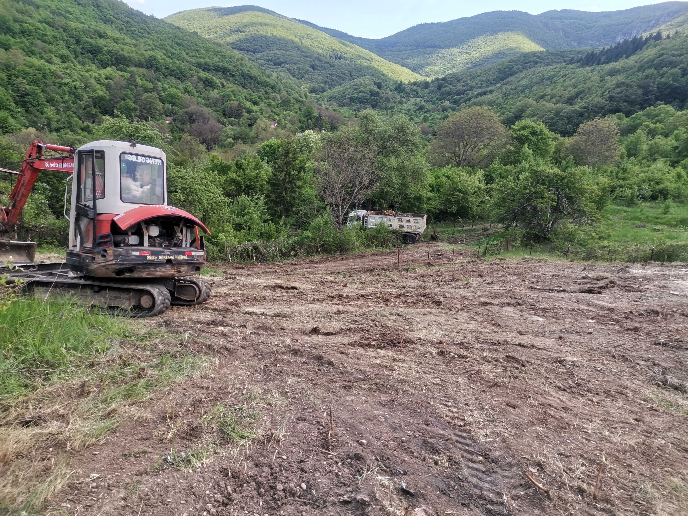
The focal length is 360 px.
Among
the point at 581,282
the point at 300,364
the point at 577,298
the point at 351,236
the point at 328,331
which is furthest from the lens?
the point at 351,236

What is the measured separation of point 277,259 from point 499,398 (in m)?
12.8

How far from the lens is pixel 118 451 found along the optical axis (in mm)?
2789

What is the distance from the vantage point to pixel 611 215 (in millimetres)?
25891

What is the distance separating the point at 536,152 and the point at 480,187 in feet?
71.9

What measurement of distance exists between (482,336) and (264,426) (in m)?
4.50

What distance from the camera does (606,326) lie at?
709 cm

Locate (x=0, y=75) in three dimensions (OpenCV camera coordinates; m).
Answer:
(-52.36, -27.87, 54.75)

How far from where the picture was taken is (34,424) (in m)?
2.96

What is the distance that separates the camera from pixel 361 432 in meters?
3.34

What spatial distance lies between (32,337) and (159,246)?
10.3 ft

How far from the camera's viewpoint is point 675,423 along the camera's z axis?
388cm

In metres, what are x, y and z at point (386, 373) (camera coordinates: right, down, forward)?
(0.55, 1.51, 4.69)

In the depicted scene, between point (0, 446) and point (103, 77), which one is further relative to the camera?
point (103, 77)

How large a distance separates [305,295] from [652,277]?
10.5 meters

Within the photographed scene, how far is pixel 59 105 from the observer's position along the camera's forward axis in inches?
2331

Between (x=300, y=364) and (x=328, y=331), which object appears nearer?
(x=300, y=364)

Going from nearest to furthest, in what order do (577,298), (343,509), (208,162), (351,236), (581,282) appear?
(343,509)
(577,298)
(581,282)
(351,236)
(208,162)

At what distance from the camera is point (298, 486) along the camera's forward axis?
262 centimetres

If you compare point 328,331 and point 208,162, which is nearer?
point 328,331

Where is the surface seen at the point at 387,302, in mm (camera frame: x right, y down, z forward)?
(1078, 1099, 8867)

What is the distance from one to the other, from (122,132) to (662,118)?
72319 millimetres

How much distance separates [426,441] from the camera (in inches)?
130
